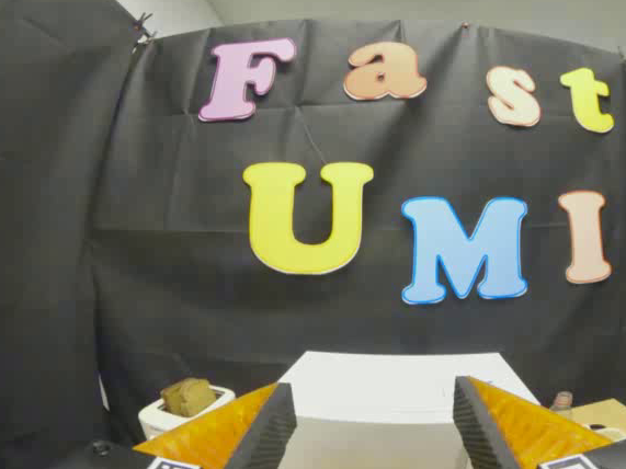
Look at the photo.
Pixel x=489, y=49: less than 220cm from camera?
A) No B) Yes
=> B
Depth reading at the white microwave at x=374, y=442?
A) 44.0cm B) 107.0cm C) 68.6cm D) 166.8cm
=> A
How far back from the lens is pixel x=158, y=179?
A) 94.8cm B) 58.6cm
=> A
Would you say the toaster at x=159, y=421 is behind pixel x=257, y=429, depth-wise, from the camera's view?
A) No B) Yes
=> B
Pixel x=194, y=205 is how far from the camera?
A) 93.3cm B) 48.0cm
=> A
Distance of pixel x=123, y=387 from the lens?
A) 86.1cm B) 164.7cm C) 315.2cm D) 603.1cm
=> A
